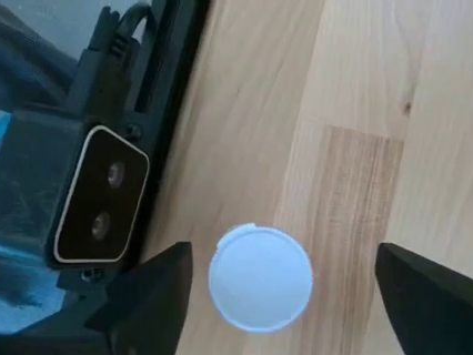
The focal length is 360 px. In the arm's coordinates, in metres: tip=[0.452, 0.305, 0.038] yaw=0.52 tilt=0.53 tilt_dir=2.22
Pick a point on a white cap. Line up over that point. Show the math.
White cap: pixel (261, 270)
Going straight down, the gripper lands at: (290, 260)
Error right in the image ≈ -0.007 m
Error up in the image ≈ -0.002 m
Image right, in the arm's axes = (cos(yaw), sin(yaw)) = (cos(0.52), sin(0.52)) = (0.868, 0.497)
Image up, in the arm's axes = (-sin(yaw), cos(yaw)) = (-0.497, 0.868)
Move = error right * image right + error up * image up = -0.007 * (0.868, 0.497) + (-0.002) * (-0.497, 0.868) = (-0.005, -0.005) m
Goal = tip + move = (0.452, 0.305) + (-0.005, -0.005) = (0.447, 0.300) m
Distance to move = sqrt((-0.005)^2 + (-0.005)^2) = 0.007 m
Lined up before the move (within 0.02 m)? 0.007 < 0.02, so yes
